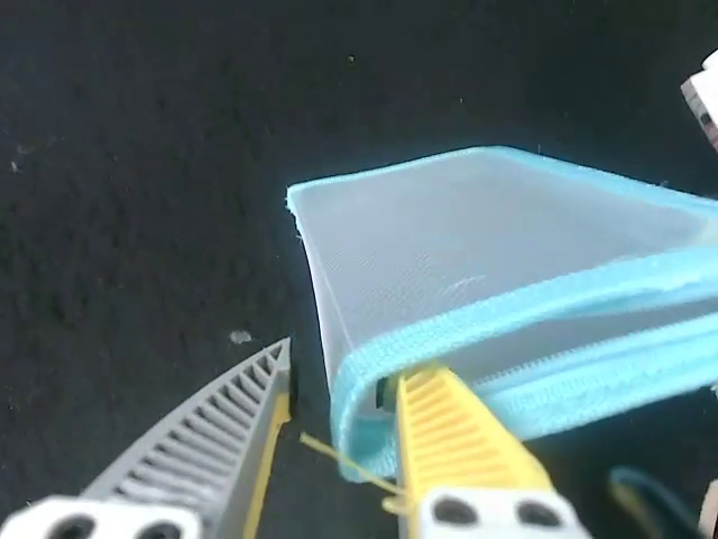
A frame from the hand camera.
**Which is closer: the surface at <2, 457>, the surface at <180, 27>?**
the surface at <2, 457>

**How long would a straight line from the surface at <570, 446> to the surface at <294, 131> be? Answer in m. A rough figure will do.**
0.27 m

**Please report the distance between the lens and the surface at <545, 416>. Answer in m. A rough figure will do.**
0.13 m

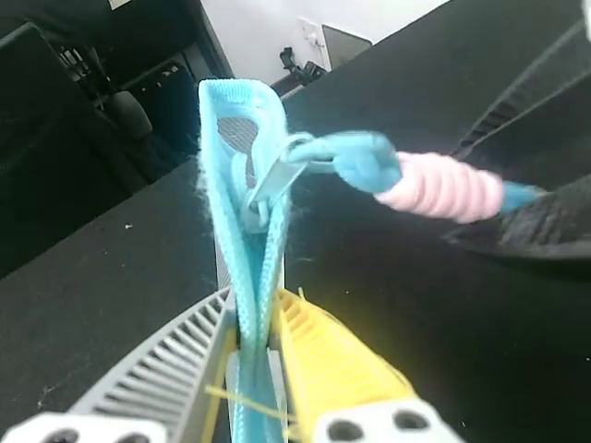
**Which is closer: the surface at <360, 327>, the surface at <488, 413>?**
the surface at <488, 413>

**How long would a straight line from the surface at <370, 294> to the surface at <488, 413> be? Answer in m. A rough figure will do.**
0.13 m

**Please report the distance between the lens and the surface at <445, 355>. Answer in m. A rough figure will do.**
0.29 m

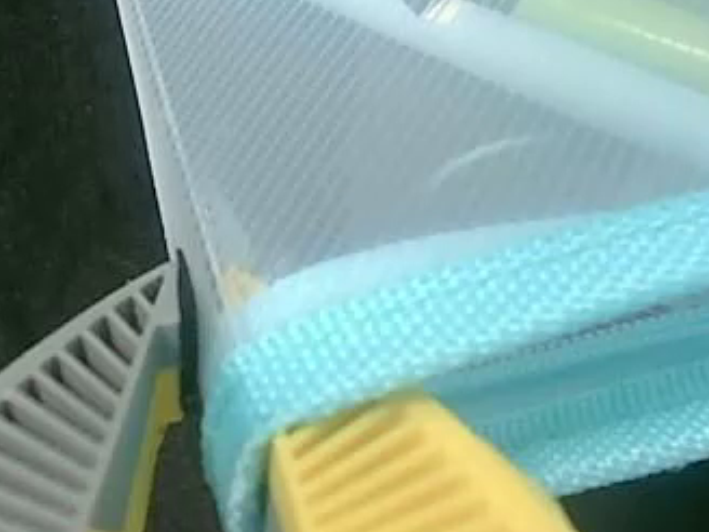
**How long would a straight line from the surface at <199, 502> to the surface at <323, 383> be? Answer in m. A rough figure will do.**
0.16 m

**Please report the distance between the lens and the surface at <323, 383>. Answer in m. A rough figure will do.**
0.11 m

